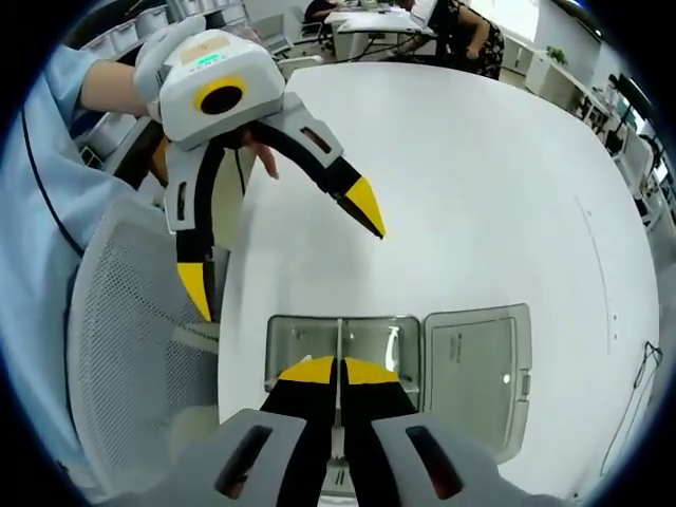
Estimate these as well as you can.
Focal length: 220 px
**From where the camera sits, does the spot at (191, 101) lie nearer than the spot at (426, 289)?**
Yep

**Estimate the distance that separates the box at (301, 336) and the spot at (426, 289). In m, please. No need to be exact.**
Approximately 0.12m

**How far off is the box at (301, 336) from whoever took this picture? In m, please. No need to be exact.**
Approximately 0.16m

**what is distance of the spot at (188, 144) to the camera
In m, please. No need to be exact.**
Approximately 0.10m

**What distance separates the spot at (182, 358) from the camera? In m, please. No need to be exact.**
Approximately 0.21m

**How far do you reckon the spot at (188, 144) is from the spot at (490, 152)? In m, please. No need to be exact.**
Approximately 0.38m

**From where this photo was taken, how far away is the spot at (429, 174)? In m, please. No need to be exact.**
Approximately 0.25m

